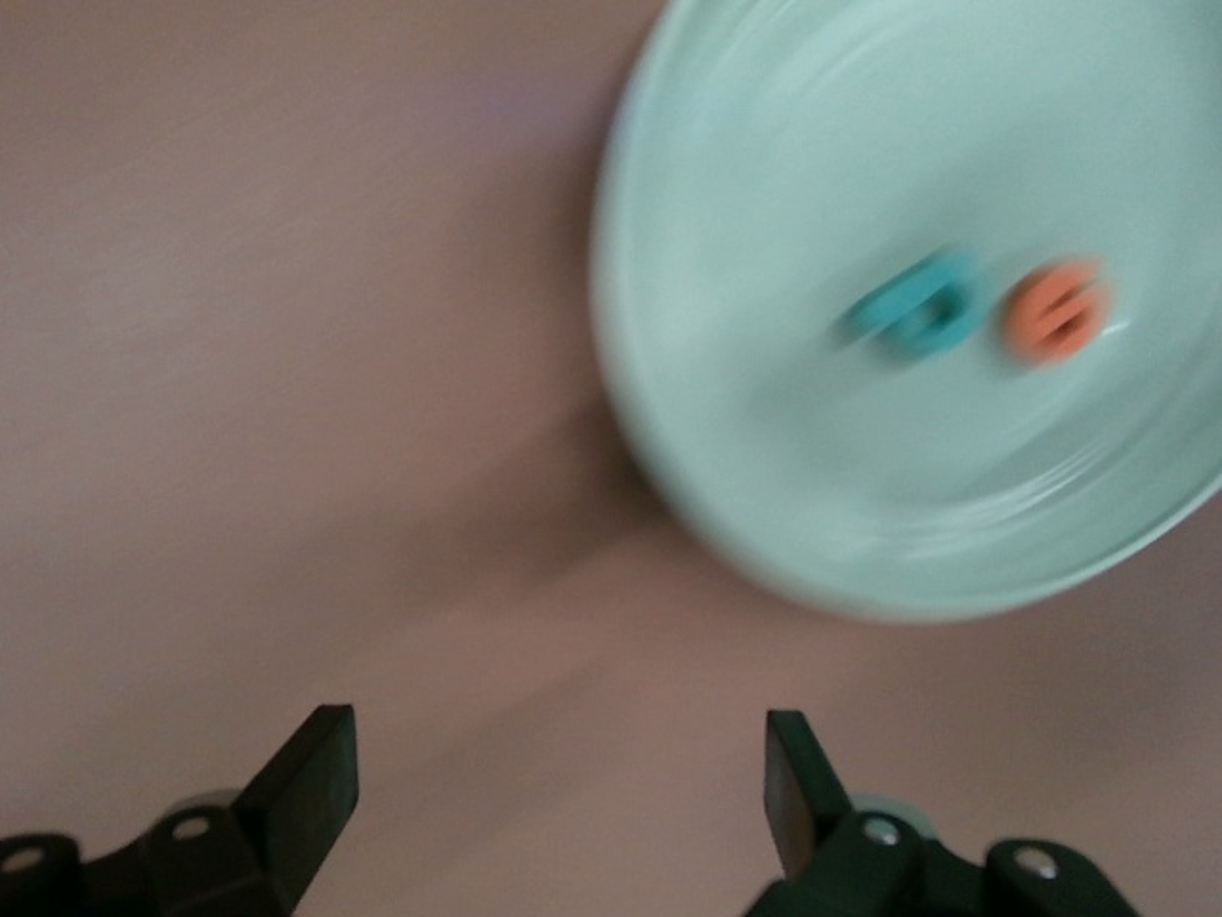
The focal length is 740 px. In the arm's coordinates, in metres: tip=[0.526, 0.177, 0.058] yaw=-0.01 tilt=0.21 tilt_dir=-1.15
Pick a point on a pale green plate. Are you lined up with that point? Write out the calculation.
Pale green plate: pixel (808, 144)
Going straight down, the gripper lands at: (558, 593)
Offset right in the image ≈ 0.068 m
Offset up in the image ≈ 0.127 m
Image right, in the arm's axes = (cos(yaw), sin(yaw)) = (cos(-0.01), sin(-0.01)) = (1.000, -0.010)
Image up, in the arm's axes = (-sin(yaw), cos(yaw)) = (0.010, 1.000)
Move = offset right × image right + offset up × image up = 0.068 × (1.000, -0.010) + 0.127 × (0.010, 1.000) = (0.069, 0.126) m
New position = tip + move = (0.526, 0.177) + (0.069, 0.126) = (0.595, 0.303) m
Distance to move = √(0.069² + 0.126²) = 0.144 m
Lined up (within 0.02 m)? 0.144 ≥ 0.02, so no
